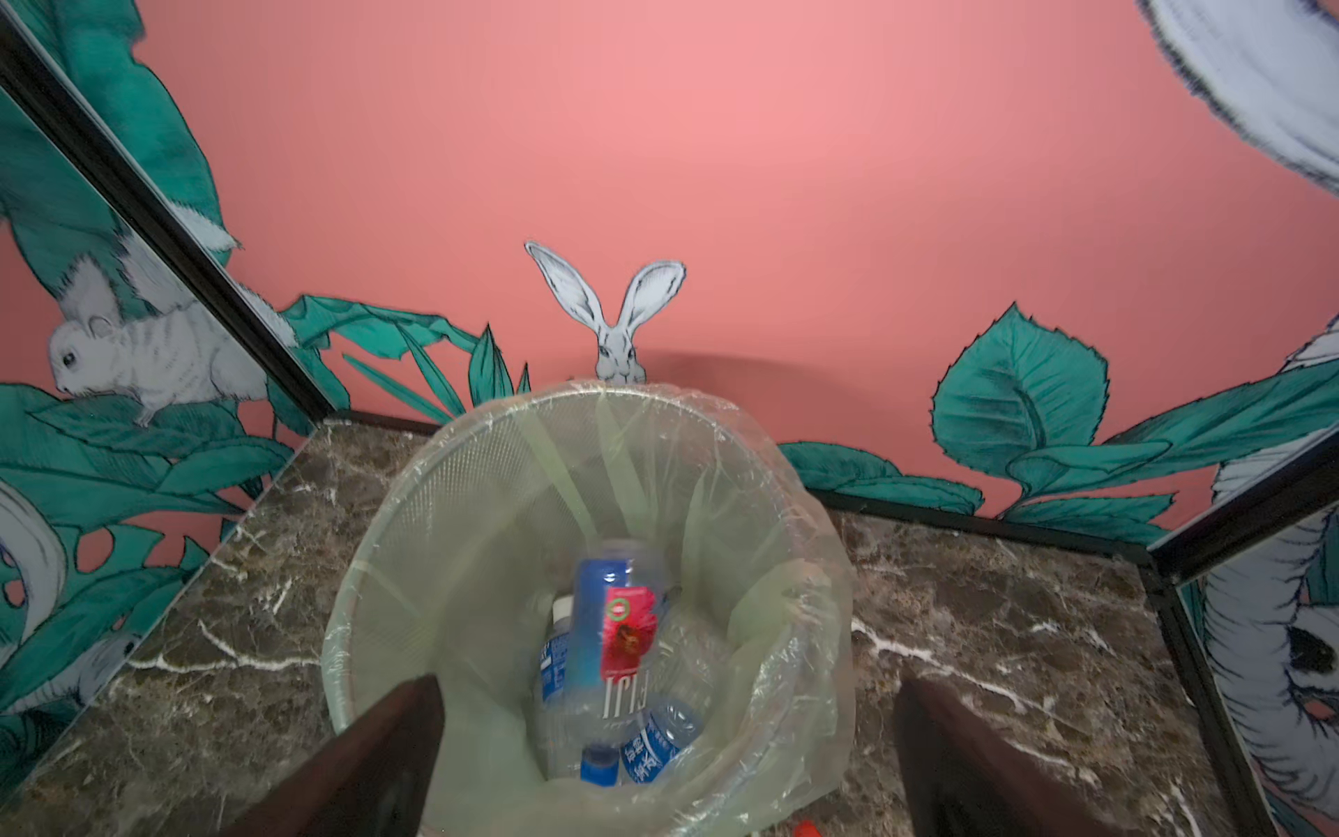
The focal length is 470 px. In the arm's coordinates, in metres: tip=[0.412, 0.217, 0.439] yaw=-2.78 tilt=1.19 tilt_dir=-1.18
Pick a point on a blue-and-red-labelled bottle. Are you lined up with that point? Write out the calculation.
Blue-and-red-labelled bottle: at (616, 623)
Where the gripper would land, going straight down: (683, 792)
Error right in the picture ≈ -0.061 m
Error up in the picture ≈ 0.132 m
Picture right, in the arm's axes = (cos(yaw), sin(yaw)) = (cos(-2.78), sin(-2.78)) = (-0.935, -0.354)
Picture up, in the arm's axes = (-sin(yaw), cos(yaw)) = (0.354, -0.935)
Move = error right · picture right + error up · picture up = -0.061 · (-0.935, -0.354) + 0.132 · (0.354, -0.935) = (0.104, -0.102) m
New position = tip + move = (0.412, 0.217) + (0.104, -0.102) = (0.516, 0.115) m
Distance to move = √(0.104² + (-0.102)²) = 0.146 m
Lined up (within 0.02 m)? 0.146 ≥ 0.02, so no
